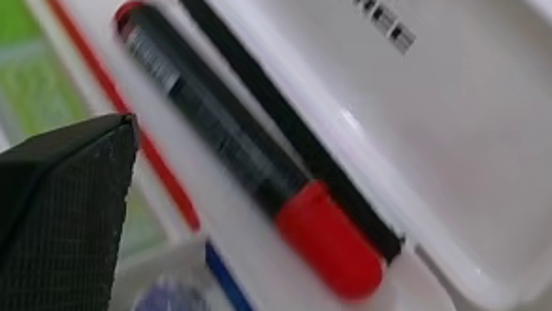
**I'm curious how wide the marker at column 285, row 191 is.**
1.7 centimeters.

